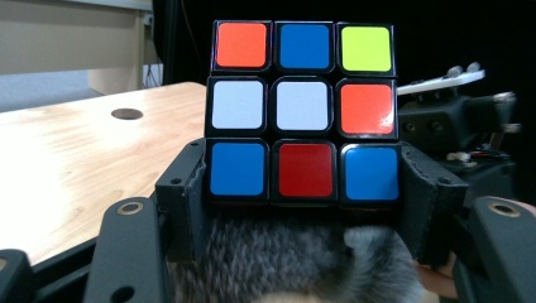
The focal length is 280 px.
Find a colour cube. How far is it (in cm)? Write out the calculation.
Pixel: (302, 123)
Endpoints: (206, 112), (396, 115)
Apparent span = sqrt((396 - 206)**2 + (115 - 112)**2) = 190 px
Actual span ~ 6.1 cm
Depth = focal length * actual span / apparent span = 280 * 6.1 / 190 = 9.0 cm
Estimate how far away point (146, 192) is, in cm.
30.7
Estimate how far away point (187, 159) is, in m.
0.086
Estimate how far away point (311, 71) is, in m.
0.089
